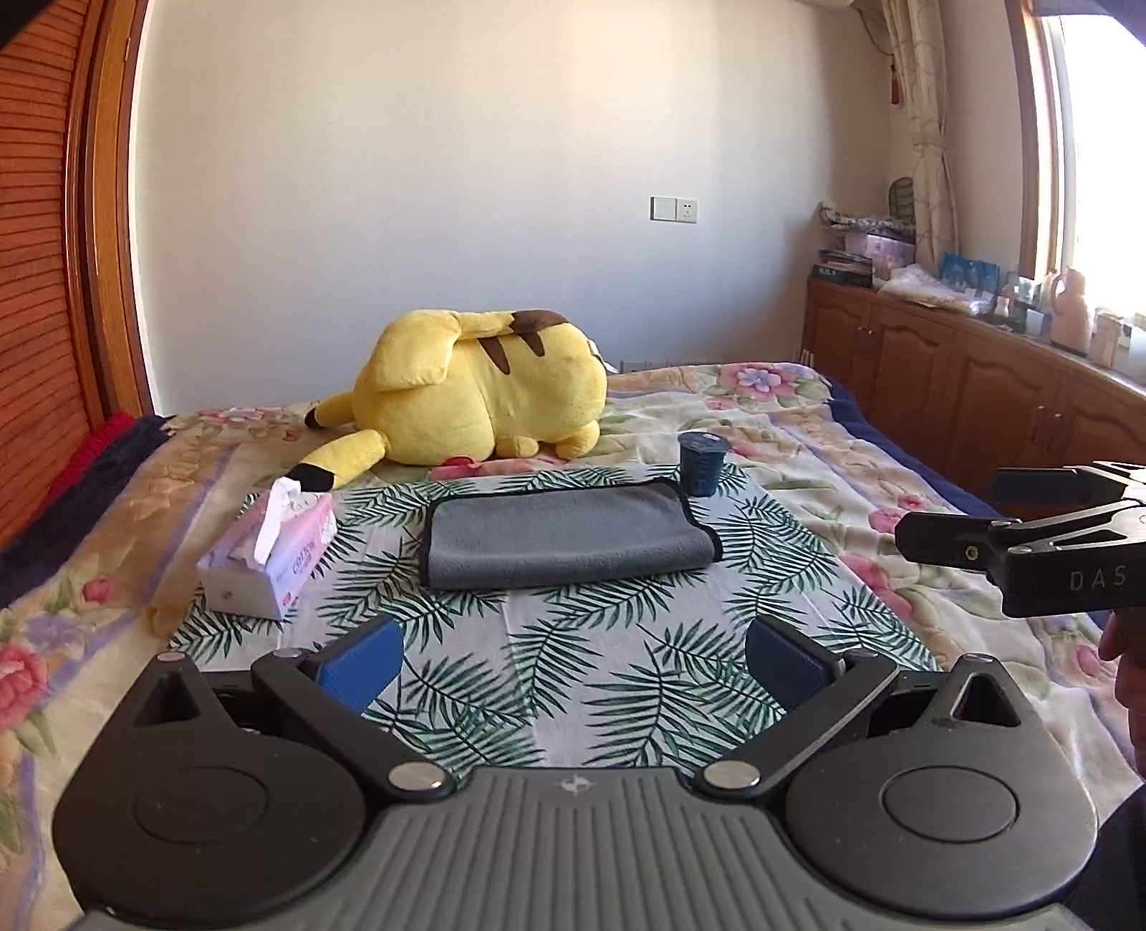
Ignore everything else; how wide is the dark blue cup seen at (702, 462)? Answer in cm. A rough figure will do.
6
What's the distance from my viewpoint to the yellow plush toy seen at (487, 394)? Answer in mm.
752
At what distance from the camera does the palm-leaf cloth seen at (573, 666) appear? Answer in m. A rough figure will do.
0.40
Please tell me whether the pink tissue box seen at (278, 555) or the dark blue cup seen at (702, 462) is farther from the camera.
dark blue cup
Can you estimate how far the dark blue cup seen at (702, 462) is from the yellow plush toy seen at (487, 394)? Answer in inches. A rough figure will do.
13
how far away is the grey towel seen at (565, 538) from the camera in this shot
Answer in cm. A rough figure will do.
54
